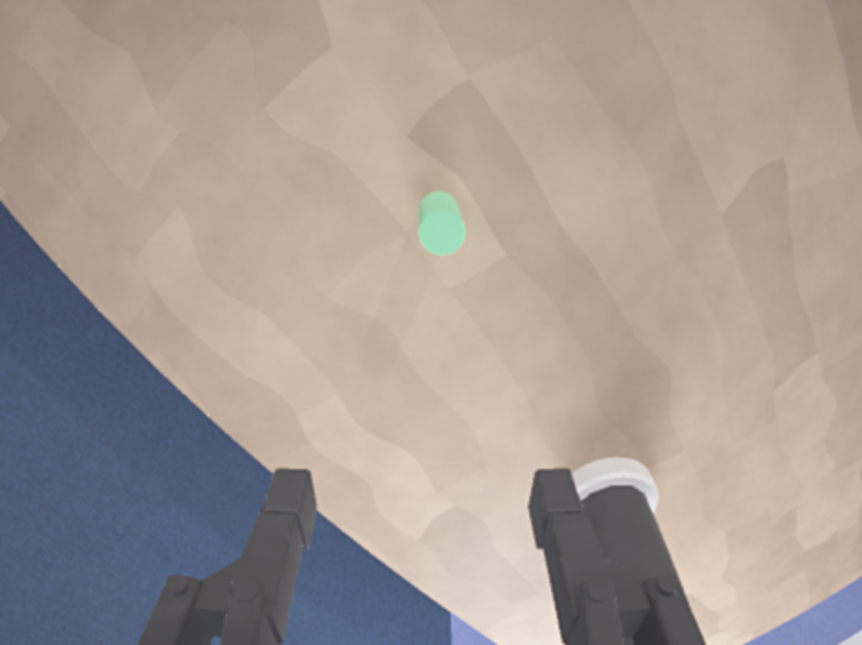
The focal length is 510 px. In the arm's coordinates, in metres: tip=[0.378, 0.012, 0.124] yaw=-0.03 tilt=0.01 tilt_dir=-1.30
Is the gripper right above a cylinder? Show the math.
Cylinder: at (441, 224)
Going straight down, the gripper lands at: (420, 244)
Gap right in the picture ≈ 0.009 m
Gap up in the picture ≈ 0.025 m
Picture right, in the arm's axes = (cos(yaw), sin(yaw)) = (cos(-0.03), sin(-0.03)) = (1.000, -0.030)
Picture up, in the arm's axes = (-sin(yaw), cos(yaw)) = (0.030, 1.000)
Move = gap right × picture right + gap up × picture up = 0.009 × (1.000, -0.030) + 0.025 × (0.030, 1.000) = (0.010, 0.025) m
Goal = tip + move = (0.378, 0.012) + (0.010, 0.025) = (0.388, 0.037) m
Distance to move = √(0.010² + 0.025²) = 0.027 m
Lined up (within 0.02 m)? 0.027 ≥ 0.02, so no
